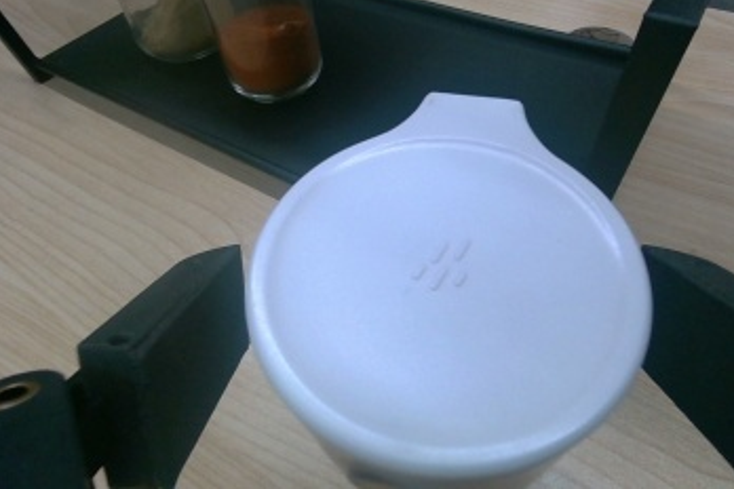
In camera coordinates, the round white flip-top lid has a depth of 8.2 centimetres.
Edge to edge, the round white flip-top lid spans 7.3 centimetres.
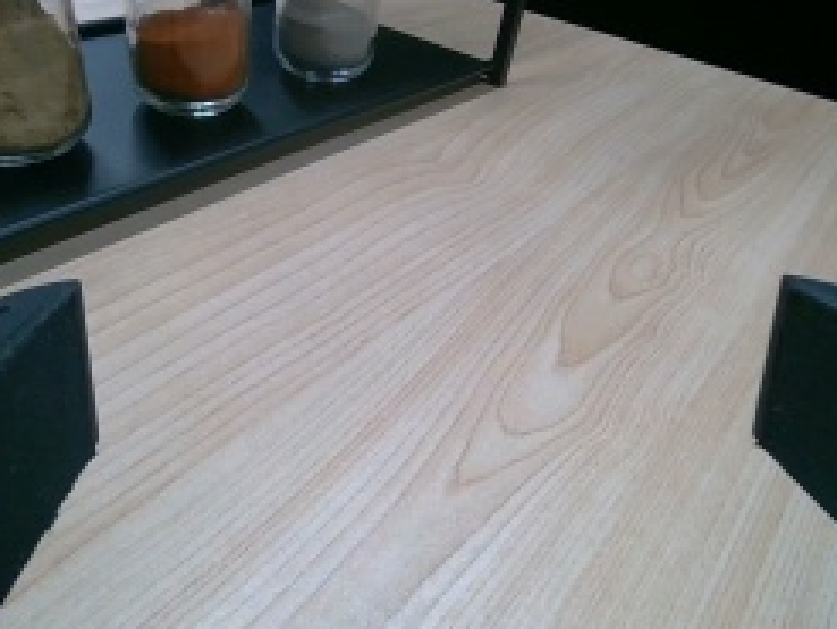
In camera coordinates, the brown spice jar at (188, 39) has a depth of 38.7 centimetres.
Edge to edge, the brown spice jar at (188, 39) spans 6.0 centimetres.
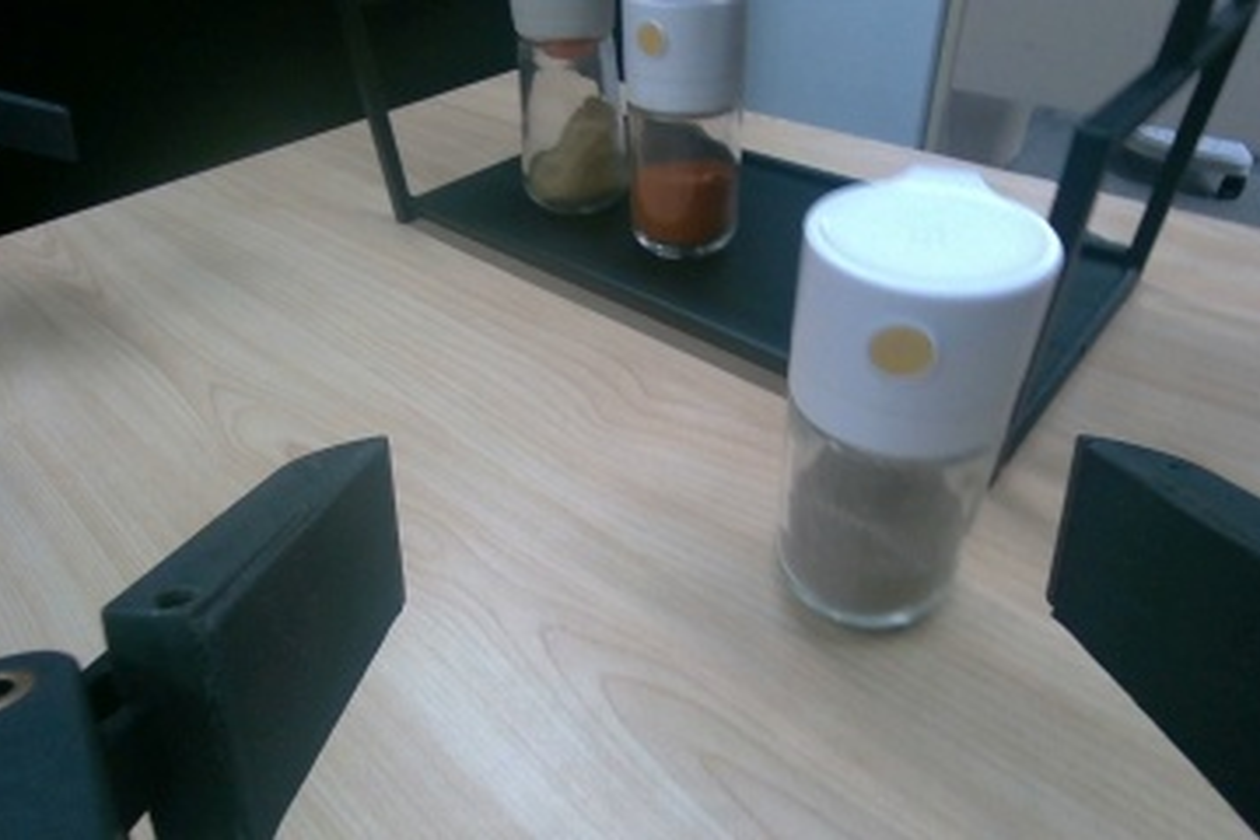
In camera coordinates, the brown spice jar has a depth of 42.2 centimetres.
